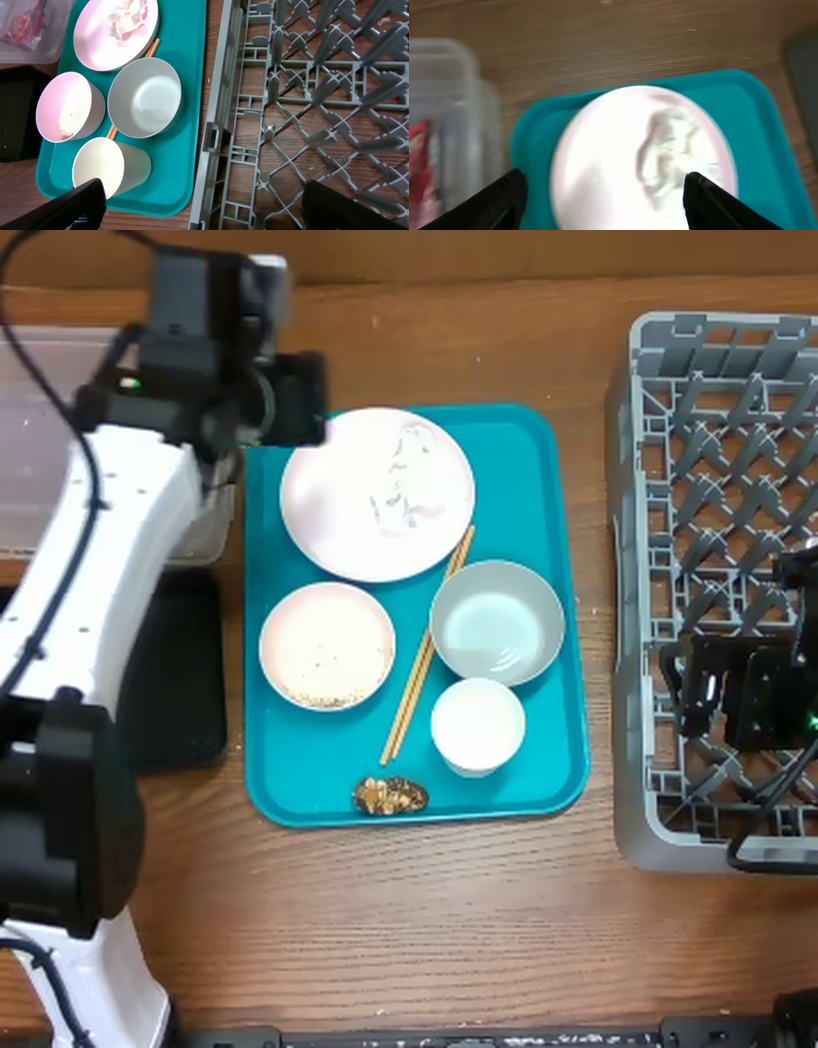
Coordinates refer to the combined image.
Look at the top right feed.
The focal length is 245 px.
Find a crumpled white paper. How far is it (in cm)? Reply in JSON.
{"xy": [671, 146], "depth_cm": 26.5}
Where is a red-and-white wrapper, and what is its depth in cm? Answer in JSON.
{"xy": [411, 177], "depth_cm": 20.3}
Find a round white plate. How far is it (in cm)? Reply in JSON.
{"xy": [590, 177], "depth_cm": 25.2}
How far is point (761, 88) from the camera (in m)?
0.302
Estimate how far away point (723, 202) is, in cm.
6.8
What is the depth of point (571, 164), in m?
0.252
